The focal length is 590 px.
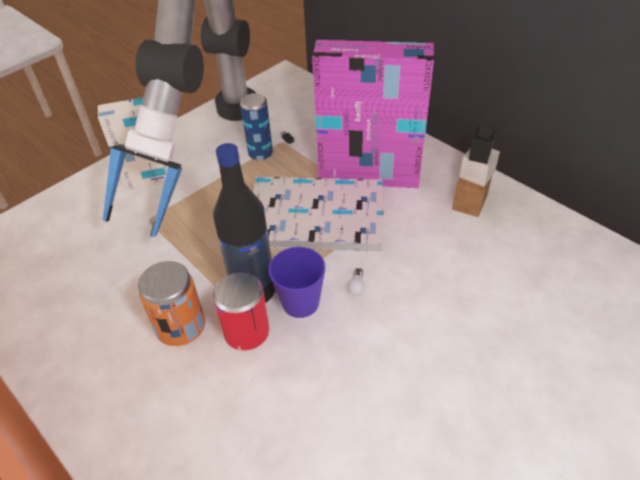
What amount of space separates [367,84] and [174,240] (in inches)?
17.58

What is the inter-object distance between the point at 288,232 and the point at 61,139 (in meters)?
1.624

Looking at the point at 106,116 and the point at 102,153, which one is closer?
the point at 106,116

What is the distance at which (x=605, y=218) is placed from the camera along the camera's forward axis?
1172 mm

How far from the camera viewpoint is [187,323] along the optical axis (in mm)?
905

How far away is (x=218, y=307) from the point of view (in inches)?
33.86

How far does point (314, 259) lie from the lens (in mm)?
953

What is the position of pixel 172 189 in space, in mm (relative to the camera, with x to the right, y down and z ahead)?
(-243, -83, 980)

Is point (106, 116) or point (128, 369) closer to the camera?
point (128, 369)

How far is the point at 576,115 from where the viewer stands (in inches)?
43.06

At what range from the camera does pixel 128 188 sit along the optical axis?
3.913 feet

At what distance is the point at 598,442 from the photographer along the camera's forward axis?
81.2cm

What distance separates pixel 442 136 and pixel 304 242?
1.655 ft

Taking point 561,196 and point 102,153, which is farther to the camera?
point 102,153

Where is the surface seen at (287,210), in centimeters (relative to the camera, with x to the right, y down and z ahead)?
(-6.1, -5.5, 111.0)

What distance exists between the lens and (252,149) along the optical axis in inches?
47.99

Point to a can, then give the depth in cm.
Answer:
[241, 311], 85.2 cm

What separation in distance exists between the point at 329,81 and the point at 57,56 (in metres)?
1.316
